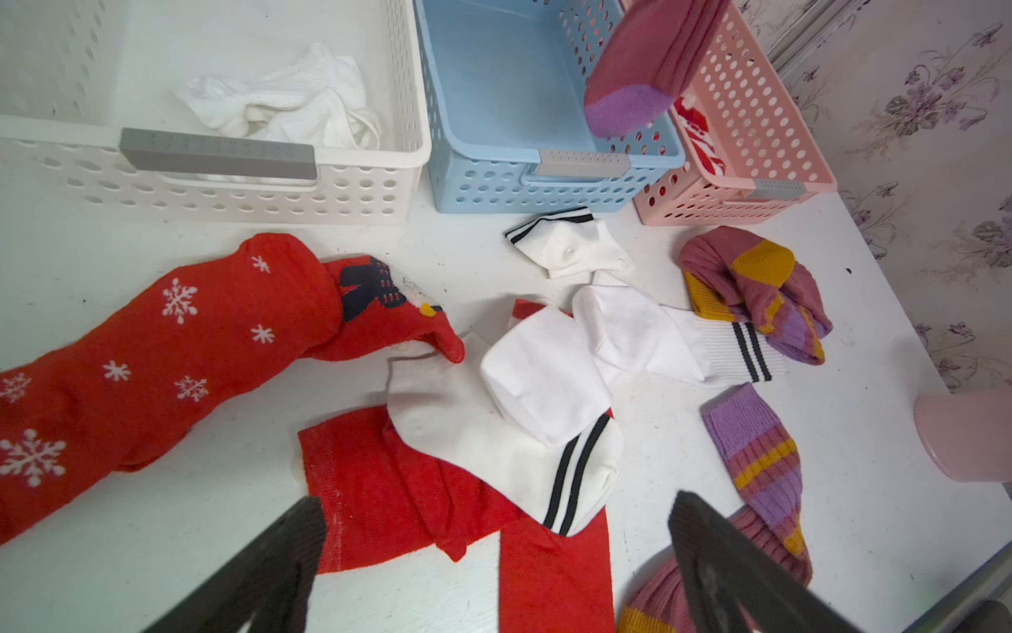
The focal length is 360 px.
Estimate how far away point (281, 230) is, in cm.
25.4
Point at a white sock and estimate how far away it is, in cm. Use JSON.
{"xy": [444, 414], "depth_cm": 22.9}
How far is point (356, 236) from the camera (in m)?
0.271
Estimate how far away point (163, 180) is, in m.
0.192
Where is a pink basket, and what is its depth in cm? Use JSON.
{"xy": [764, 143], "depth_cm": 43.9}
